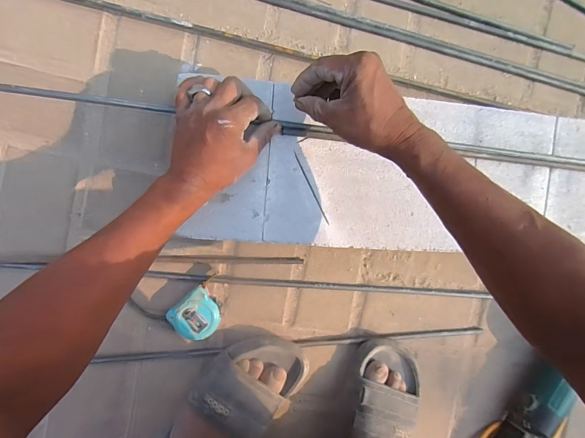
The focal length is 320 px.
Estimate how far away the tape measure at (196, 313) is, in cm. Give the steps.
Edge pixels: (176, 332), (215, 301)
Actual size ≈ 7.2 cm
Size in pixels = √((215 - 176)² + (332 - 301)²) = 50 px
Depth = focal length · actual size / size in pixels = 320 · 7.2 / 50 = 46.1 cm
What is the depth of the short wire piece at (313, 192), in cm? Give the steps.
Edge pixels: (294, 151), (329, 225)
Actual size ≈ 10.7 cm
Size in pixels = √((329 - 294)² + (225 - 151)²) = 82 px
Depth = focal length · actual size / size in pixels = 320 · 10.7 / 82 = 41.8 cm
